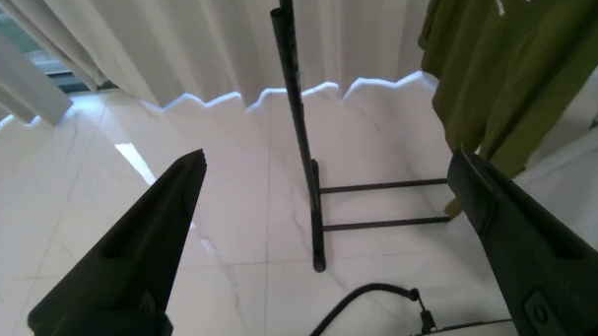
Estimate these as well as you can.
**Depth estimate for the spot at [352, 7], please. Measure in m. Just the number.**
1.100

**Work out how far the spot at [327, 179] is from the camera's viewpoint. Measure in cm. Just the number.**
120.2

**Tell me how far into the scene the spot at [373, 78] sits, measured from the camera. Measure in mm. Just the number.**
1399

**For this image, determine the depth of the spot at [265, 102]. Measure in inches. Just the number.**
56.6

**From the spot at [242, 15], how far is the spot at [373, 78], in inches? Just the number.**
23.9

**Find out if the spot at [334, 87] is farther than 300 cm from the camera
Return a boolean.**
False

